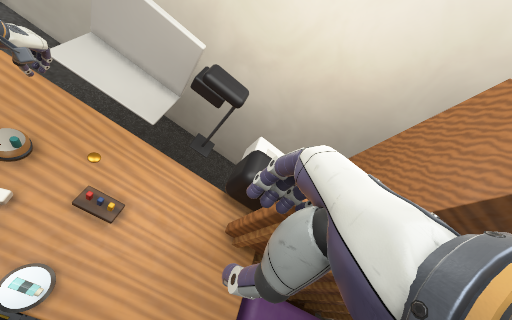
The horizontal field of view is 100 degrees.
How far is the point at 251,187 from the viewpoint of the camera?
0.204m

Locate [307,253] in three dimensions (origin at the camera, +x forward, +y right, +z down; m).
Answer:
(0.092, 0.022, 0.040)

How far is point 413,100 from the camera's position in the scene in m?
1.199

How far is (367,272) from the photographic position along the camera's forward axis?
0.066 meters

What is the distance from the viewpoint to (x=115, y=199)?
0.734 m

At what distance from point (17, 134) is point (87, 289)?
50.2 centimetres

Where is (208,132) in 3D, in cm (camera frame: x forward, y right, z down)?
(186.5, -41.3, -23.9)

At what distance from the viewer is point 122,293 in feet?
2.154

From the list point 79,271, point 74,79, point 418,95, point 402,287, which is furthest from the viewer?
point 74,79

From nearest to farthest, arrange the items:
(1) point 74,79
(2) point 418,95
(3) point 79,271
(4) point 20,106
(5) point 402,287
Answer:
(5) point 402,287
(3) point 79,271
(4) point 20,106
(2) point 418,95
(1) point 74,79

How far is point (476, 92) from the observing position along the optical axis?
3.564 ft

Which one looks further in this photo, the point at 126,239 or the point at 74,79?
the point at 74,79

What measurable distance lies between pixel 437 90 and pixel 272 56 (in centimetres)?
90.0

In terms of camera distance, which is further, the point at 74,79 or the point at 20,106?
the point at 74,79

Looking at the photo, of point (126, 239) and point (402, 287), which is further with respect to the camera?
point (126, 239)

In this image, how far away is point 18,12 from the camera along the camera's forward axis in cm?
153.1

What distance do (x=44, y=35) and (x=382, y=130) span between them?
2491mm

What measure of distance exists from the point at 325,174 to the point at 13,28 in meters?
0.740

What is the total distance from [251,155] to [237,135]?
0.883 metres

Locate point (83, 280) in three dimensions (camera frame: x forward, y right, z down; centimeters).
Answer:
(62.1, -49.9, 34.9)

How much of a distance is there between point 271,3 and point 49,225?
1262 mm

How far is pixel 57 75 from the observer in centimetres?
151.3

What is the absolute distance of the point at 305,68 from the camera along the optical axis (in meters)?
1.242
